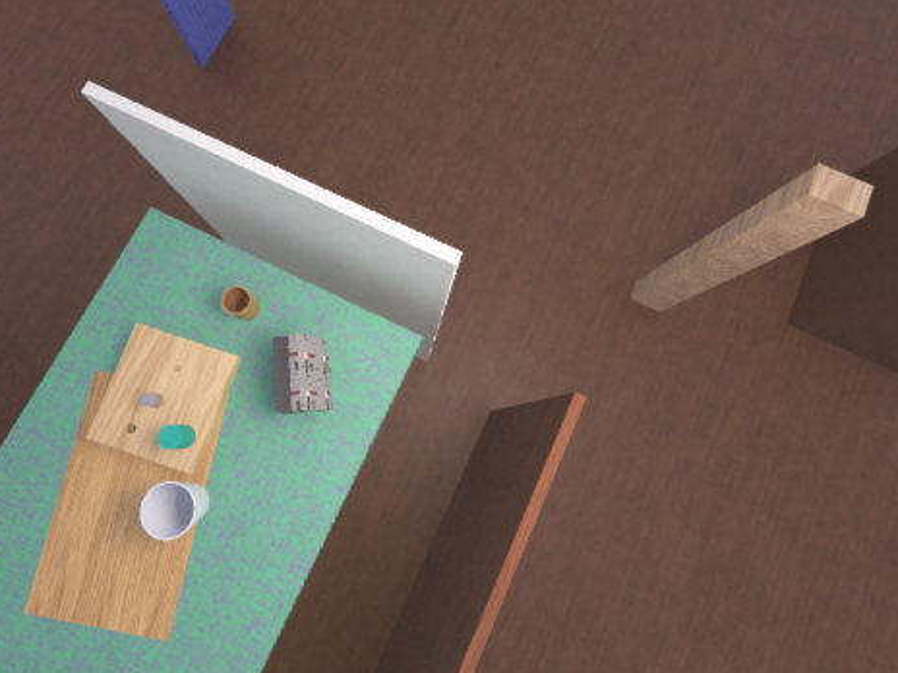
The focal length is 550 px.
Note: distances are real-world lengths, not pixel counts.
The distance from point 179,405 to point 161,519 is 19.0 centimeters.
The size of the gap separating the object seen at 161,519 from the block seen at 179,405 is 1.5 centimeters.
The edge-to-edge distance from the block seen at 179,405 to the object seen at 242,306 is 6.5 centimeters.
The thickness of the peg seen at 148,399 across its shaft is 2.5 centimeters.
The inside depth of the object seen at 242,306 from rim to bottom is 6.3 centimeters.
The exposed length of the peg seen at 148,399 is 3.3 centimeters.
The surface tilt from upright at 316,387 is 21 deg.
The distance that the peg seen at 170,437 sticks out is 5.9 centimeters.
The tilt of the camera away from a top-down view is 10 deg.
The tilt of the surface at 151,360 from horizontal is 1 deg.
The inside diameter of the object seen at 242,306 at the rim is 4.6 centimeters.
